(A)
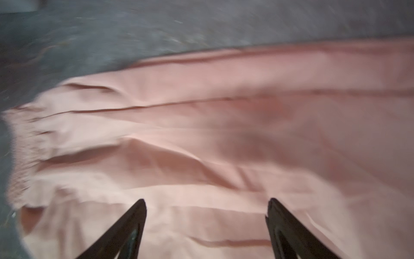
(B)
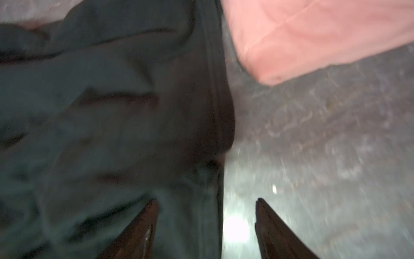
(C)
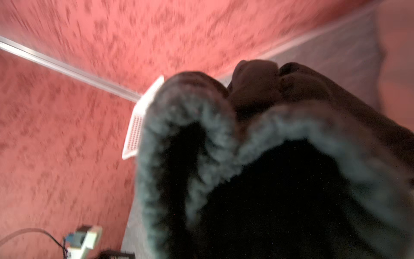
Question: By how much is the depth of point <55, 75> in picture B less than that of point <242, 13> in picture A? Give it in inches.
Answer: 1.5

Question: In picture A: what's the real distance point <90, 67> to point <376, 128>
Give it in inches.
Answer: 15.7

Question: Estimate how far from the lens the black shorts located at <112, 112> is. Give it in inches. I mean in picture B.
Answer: 5.7

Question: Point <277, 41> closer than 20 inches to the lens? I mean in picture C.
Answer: Yes

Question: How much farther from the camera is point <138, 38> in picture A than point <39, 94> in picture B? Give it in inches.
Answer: 2.7

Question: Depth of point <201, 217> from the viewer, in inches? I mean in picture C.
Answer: 2.5

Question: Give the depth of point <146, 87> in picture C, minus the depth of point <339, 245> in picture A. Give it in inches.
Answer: 21.6

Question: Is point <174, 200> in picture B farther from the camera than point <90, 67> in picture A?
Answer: No

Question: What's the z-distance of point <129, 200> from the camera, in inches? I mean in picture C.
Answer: 29.6

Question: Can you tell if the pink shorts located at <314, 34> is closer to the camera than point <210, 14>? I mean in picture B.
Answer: Yes

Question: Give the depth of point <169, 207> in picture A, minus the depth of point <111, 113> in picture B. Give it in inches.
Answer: 1.2

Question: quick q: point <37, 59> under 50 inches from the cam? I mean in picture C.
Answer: Yes

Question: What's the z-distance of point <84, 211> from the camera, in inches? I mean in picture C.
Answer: 25.0

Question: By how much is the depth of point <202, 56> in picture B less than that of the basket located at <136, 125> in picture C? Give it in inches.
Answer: 23.6

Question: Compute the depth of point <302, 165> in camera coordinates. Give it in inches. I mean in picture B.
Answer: 6.0

